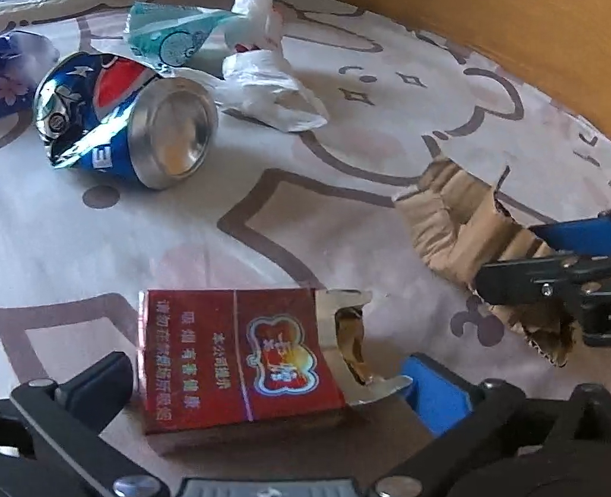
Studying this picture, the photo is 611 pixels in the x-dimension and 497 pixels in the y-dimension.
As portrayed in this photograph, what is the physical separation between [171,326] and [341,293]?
6.1cm

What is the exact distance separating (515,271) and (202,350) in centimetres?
12.2

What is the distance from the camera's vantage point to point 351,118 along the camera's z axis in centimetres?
33.5

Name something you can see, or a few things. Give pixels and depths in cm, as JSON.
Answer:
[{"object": "bed sheet", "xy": [2, 237], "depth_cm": 17.8}]

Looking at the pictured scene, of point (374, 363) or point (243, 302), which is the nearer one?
point (243, 302)

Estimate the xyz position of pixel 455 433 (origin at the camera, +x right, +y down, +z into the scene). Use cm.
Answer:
(2.9, 3.5, 7.7)

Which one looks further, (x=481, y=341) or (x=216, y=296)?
(x=481, y=341)

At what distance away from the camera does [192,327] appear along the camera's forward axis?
13.6 centimetres

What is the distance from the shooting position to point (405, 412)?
0.162 m

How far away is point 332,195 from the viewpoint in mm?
256

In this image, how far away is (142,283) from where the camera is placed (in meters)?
0.180

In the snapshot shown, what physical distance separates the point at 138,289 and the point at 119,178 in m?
0.081

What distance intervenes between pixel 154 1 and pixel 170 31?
291 mm

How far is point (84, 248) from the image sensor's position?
18.6 centimetres

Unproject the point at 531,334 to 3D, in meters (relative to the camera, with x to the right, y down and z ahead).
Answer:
(0.102, 0.038, 0.178)

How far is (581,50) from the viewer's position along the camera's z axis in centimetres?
41.3

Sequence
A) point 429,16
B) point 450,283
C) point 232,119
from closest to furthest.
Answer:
1. point 450,283
2. point 232,119
3. point 429,16

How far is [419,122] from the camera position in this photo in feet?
1.165
